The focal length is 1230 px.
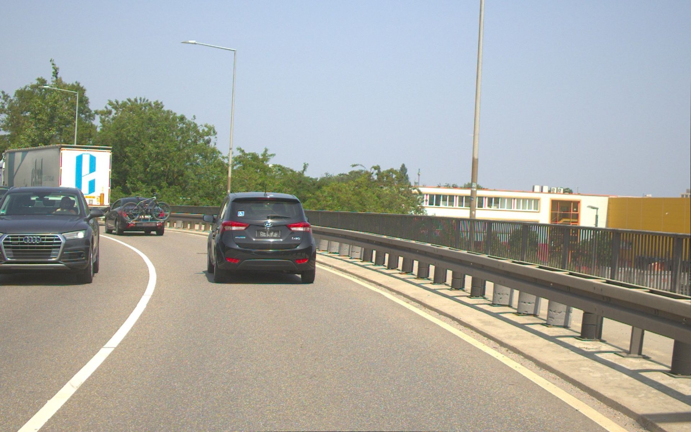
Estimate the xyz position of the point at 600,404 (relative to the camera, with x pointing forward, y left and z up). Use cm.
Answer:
(916, -191, -142)

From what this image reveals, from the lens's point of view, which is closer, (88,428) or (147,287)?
(88,428)

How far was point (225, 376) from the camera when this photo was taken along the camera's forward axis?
1058cm

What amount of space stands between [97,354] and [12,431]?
376cm

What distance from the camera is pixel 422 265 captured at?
2285cm

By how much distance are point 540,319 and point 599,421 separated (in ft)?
20.7

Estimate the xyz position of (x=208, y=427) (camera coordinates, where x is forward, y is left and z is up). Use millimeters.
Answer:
(8247, 901, -1435)

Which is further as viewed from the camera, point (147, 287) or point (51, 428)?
point (147, 287)

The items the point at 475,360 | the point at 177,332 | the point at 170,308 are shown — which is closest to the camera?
the point at 475,360

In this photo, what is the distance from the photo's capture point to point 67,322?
1492cm

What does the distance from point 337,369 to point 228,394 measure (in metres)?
1.56

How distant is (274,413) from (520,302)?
796 centimetres

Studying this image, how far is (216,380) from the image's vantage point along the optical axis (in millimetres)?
10370

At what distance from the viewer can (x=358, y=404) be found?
29.8ft

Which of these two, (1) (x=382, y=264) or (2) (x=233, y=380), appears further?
(1) (x=382, y=264)

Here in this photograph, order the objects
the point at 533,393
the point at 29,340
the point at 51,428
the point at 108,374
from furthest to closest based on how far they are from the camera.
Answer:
1. the point at 29,340
2. the point at 108,374
3. the point at 533,393
4. the point at 51,428

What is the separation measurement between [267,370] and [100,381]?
1.54 metres

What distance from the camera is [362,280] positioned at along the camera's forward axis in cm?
2250

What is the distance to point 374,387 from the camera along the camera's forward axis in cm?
1008

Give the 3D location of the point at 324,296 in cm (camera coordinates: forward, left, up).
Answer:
(1912, 29, -130)

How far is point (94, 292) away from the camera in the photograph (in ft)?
63.0

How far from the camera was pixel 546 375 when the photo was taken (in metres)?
10.7

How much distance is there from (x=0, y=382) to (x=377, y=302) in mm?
8700
